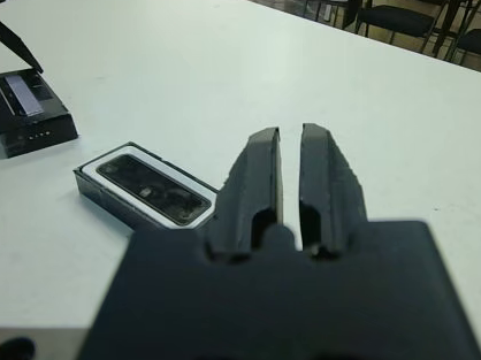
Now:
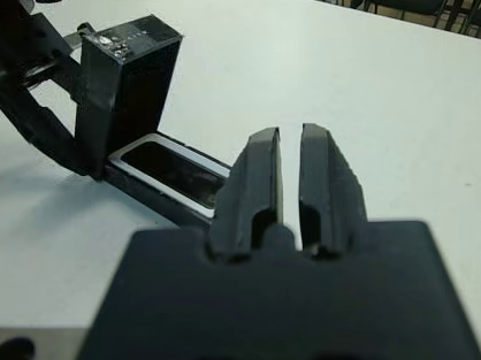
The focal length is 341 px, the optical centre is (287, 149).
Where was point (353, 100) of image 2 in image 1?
[335, 121]
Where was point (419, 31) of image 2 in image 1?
[405, 56]
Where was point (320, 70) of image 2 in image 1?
[304, 89]
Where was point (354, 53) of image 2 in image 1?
[339, 73]
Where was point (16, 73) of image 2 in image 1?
moved
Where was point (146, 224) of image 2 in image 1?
[117, 239]
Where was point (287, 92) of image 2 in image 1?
[270, 109]
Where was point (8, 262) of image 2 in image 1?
out of view
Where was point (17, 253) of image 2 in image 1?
out of view
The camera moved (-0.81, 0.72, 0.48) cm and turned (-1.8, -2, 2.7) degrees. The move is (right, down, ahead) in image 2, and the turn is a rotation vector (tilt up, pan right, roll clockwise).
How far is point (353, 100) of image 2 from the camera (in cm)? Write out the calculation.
In image 1: (335, 121)
Lens distortion: small
Corrected for the turn = (335, 121) rotated by (1.8, 2, -2.7) degrees = (346, 107)
Shift in x = 346 - 353 = -7 px, too small to triangulate
Depth ≈ 37.7 cm
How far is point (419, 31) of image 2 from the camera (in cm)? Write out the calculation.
In image 1: (405, 56)
Lens distortion: small
Corrected for the turn = (405, 56) rotated by (1.8, 2, -2.7) degrees = (415, 37)
Shift in y = 37 - 31 = 6 px, too small to triangulate
Depth ≈ 58.1 cm
